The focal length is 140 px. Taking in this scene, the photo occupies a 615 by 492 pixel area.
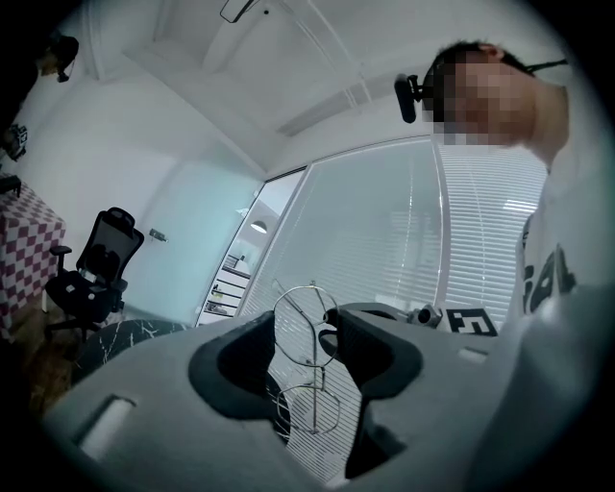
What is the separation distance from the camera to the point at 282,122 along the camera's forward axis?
7.168 ft

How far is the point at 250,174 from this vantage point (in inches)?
78.79

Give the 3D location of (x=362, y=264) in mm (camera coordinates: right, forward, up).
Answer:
(264, 670, -95)

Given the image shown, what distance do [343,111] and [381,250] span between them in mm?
2434

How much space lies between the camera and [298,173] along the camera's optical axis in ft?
5.47

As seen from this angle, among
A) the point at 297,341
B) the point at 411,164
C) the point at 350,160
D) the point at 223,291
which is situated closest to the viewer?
the point at 297,341

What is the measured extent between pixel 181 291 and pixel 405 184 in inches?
97.12

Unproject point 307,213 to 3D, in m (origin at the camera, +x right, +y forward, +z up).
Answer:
(0.001, 1.082, 0.237)

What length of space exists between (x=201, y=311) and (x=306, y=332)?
5.928 ft

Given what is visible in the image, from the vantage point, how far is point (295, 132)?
2.33 meters

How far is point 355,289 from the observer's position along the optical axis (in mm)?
636

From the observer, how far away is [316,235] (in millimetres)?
927

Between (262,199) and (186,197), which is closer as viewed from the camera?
(186,197)

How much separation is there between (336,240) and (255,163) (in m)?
2.00

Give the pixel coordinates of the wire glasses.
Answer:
(318, 378)

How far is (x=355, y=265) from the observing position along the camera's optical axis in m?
0.69

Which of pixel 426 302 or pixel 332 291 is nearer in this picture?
pixel 426 302

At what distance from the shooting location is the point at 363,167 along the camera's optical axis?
97.2cm
